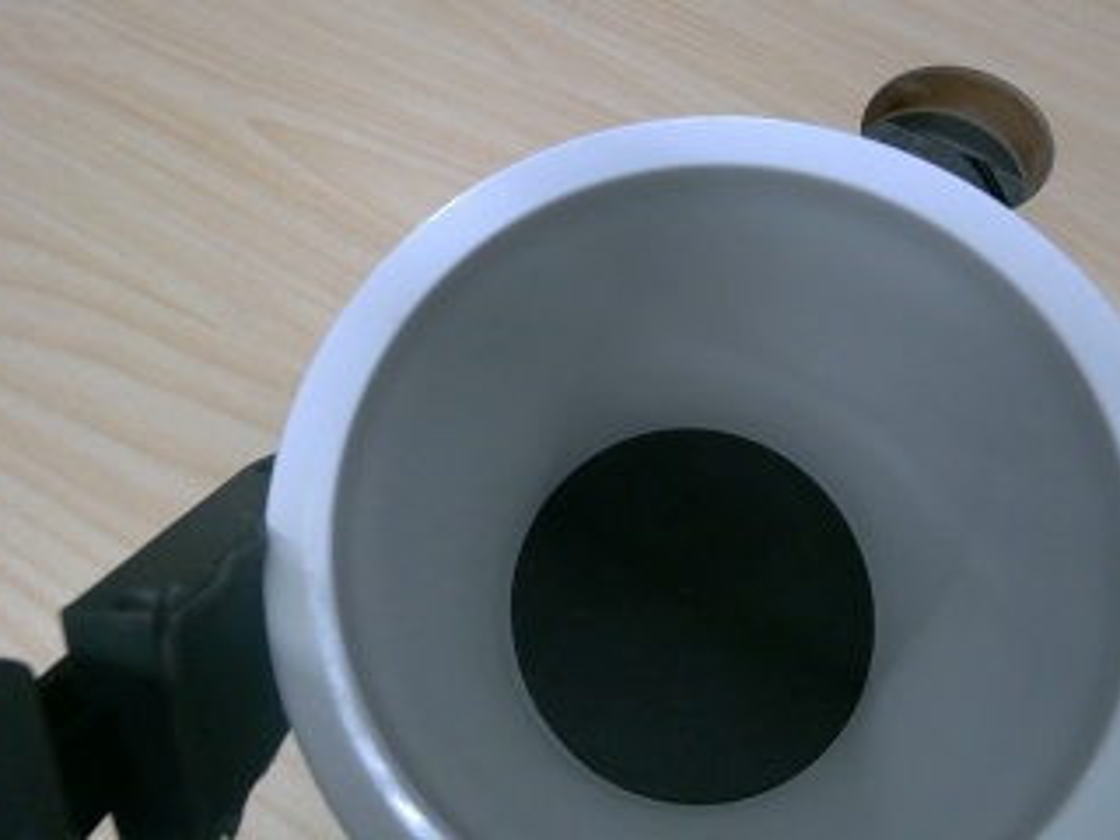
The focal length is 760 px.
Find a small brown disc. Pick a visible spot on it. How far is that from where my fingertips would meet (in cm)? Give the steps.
Where the fingertips would meet: pixel (695, 463), depth ≈ 11.2 cm
Small brown disc: pixel (957, 110), depth ≈ 20.8 cm
Ahead = object depth − fingertip depth = 20.8 − 11.2 = 9.6 cm
Right of the fingertips ≈ 8.0 cm
Down from the fingertips ≈ -9.2 cm
Straight-line distance = √(ahead² + right² + down²) = √(9.6² + 8.0² + (-9.2)²) = 15.5 cm
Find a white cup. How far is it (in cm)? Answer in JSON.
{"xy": [736, 474], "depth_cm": 14.7}
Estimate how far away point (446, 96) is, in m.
0.211
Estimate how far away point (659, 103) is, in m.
0.209
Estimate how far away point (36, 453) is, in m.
0.177
